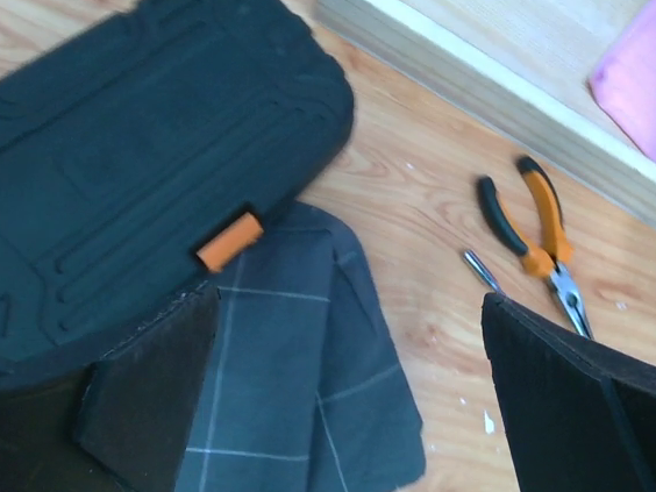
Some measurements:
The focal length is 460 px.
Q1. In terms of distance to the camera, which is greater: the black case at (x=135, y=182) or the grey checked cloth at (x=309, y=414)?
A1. Looks like the grey checked cloth.

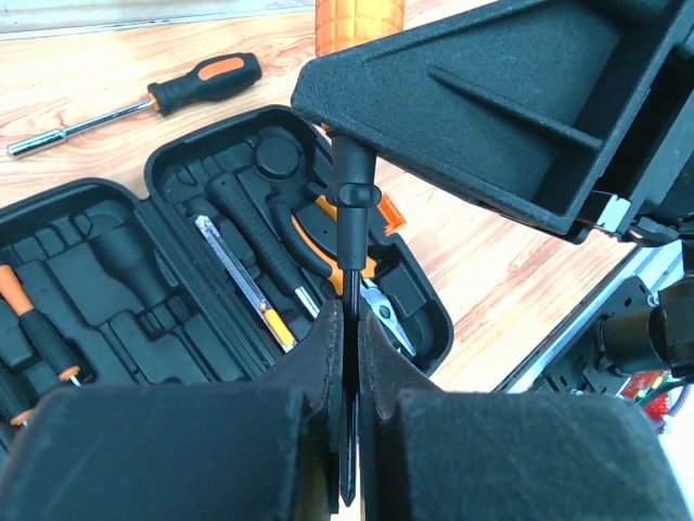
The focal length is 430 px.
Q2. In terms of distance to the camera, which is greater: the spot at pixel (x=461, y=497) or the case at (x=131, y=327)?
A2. Looks like the case at (x=131, y=327).

